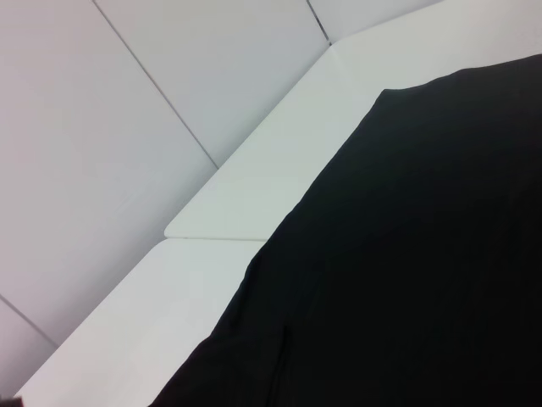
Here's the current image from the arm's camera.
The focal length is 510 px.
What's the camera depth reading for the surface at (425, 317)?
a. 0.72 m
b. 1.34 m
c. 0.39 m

c

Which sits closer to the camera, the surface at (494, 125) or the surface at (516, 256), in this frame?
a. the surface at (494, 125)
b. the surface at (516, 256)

b

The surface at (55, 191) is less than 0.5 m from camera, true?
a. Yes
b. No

b

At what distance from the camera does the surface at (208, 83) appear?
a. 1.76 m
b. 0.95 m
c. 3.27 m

b

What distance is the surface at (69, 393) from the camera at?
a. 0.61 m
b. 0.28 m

a

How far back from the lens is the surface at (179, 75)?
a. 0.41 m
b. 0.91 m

b

